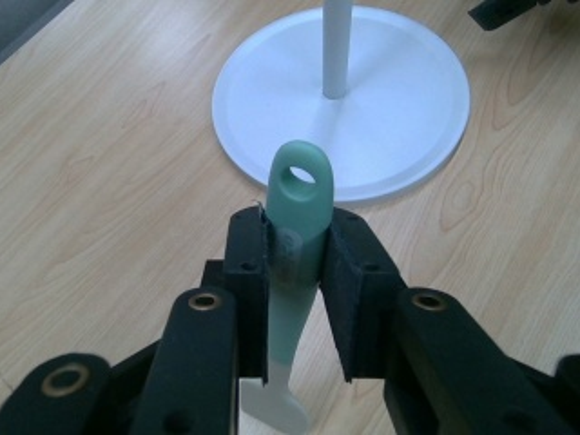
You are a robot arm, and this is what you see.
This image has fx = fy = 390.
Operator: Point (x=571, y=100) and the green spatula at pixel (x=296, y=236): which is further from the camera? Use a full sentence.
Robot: When point (x=571, y=100) and the green spatula at pixel (x=296, y=236) are compared by camera distance, the farther is point (x=571, y=100).
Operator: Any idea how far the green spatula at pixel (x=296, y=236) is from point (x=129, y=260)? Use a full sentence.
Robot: distance from the green spatula at pixel (x=296, y=236) to point (x=129, y=260) is roughly 8.7 inches
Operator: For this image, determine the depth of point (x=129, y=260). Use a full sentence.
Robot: Point (x=129, y=260) lies at roughly 11.0 inches from the camera.
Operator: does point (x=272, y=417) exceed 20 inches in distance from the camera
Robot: No
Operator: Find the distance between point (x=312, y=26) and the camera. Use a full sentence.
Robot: Seen from the camera, point (x=312, y=26) lies at a depth of 14.4 inches.
